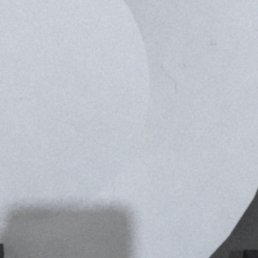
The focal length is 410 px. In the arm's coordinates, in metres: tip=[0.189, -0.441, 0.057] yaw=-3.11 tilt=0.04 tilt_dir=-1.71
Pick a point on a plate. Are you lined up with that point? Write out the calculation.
Plate: at (86, 118)
Where the gripper would land: (122, 234)
Offset right in the image: about -0.012 m
Offset up in the image: about 0.041 m
Image right, in the arm's axes = (cos(yaw), sin(yaw)) = (cos(-3.11), sin(-3.11)) = (-1.000, -0.032)
Image up, in the arm's axes = (-sin(yaw), cos(yaw)) = (0.032, -1.000)
Move = offset right * image right + offset up * image up = -0.012 * (-1.000, -0.032) + 0.041 * (0.032, -1.000) = (0.013, -0.041) m
Target = tip + move = (0.189, -0.441) + (0.013, -0.041) = (0.202, -0.482) m
Distance to move = sqrt(0.013^2 + (-0.041)^2) = 0.043 m
Lined up (within 0.02 m)? 0.043 >= 0.02, so no
